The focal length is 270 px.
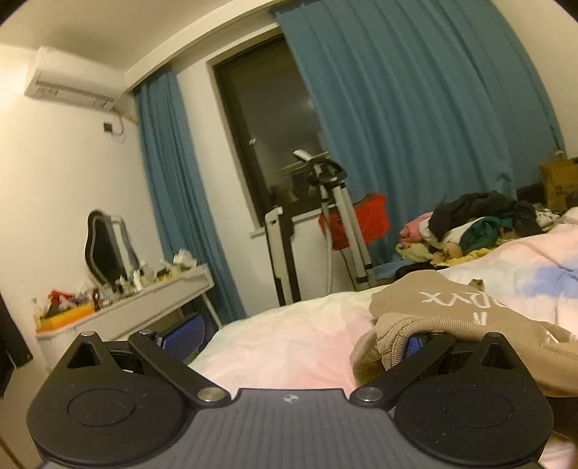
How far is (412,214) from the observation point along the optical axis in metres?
1.44

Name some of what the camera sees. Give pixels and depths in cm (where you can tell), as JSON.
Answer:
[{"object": "dark window", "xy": [267, 119]}, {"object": "cluttered white bench", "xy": [145, 302]}, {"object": "garment steamer stand", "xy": [344, 210], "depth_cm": 109.8}, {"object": "air conditioner", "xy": [68, 78]}, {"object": "bed", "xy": [289, 325]}, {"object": "tan sweatshirt", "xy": [447, 307]}]

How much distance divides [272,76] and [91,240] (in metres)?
1.68

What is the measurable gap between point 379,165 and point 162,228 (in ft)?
5.20

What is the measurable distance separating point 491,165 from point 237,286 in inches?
75.26

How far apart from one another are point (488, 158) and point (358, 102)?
2.803 feet

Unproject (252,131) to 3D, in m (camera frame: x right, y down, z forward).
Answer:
(-0.300, -0.894, 1.813)

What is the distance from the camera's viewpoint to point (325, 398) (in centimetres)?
5.9

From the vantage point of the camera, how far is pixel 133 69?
1.71 meters

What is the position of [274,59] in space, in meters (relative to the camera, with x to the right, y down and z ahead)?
(-0.150, -1.496, 1.679)

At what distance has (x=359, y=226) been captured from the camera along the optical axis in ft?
3.69

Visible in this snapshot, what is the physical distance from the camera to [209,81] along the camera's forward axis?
69.63 inches

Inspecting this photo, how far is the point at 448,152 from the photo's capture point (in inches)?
50.70

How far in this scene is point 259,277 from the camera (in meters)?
1.90

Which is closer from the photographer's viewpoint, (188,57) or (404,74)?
(404,74)

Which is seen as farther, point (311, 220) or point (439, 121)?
point (311, 220)

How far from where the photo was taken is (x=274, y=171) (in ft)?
5.97

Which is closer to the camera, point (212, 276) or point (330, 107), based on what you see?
point (330, 107)
